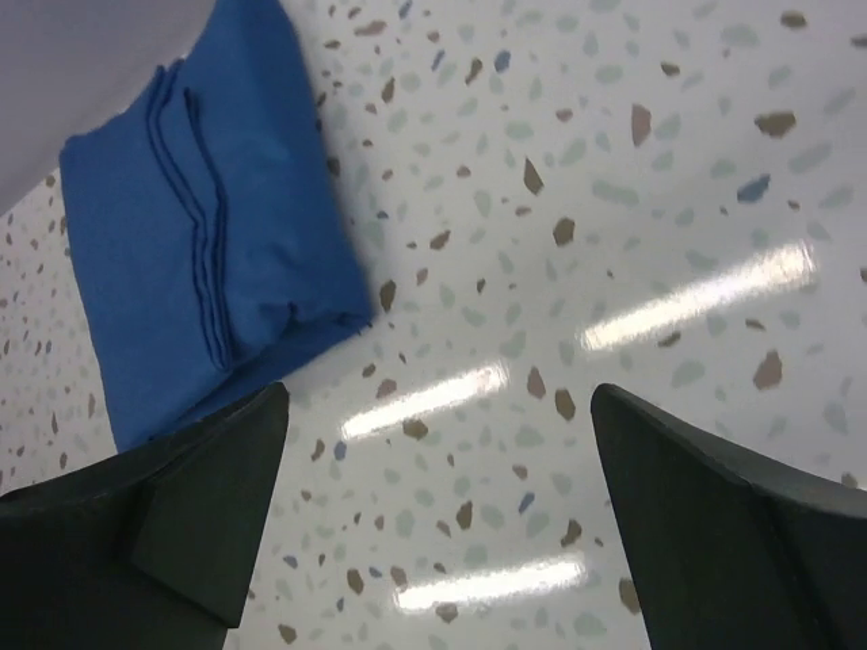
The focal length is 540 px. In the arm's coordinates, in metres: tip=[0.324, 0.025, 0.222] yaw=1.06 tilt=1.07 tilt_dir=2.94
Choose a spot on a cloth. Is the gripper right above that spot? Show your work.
Cloth: at (218, 274)
Spot straight below the gripper: (603, 397)
Error right in the picture ≈ -0.244 m
Error up in the picture ≈ 0.086 m
Picture right, in the arm's axes = (cos(yaw), sin(yaw)) = (cos(1.06), sin(1.06)) = (0.489, 0.872)
Picture up, in the arm's axes = (-sin(yaw), cos(yaw)) = (-0.872, 0.489)
Move = error right · picture right + error up · picture up = -0.244 · (0.489, 0.872) + 0.086 · (-0.872, 0.489) = (-0.194, -0.171) m
New position = tip + move = (0.324, 0.025) + (-0.194, -0.171) = (0.130, -0.146) m
Distance to move = √((-0.194)² + (-0.171)²) = 0.259 m
Lined up (within 0.02 m)? 0.259 ≥ 0.02, so no
